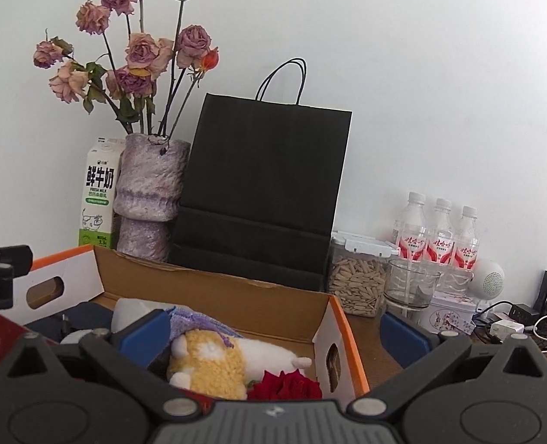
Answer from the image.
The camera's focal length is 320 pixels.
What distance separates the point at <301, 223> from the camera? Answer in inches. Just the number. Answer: 19.8
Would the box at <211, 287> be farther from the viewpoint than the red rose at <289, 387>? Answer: Yes.
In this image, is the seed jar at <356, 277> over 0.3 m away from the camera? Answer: Yes.
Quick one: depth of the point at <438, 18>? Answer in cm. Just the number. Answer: 54.8
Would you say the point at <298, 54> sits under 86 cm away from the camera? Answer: Yes.
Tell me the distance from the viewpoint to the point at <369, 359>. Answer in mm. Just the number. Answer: 369
